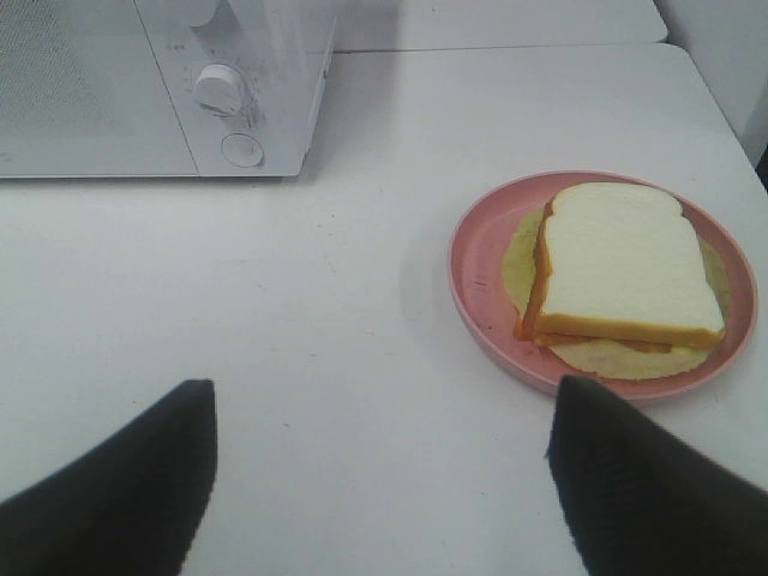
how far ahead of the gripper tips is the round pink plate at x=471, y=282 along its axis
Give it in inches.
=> Approx. 12.6 in.
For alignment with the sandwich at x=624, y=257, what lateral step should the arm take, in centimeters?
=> 16.8 cm to the right.
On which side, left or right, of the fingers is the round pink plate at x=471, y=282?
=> The answer is right.
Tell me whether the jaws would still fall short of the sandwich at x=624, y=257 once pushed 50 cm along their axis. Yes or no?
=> No
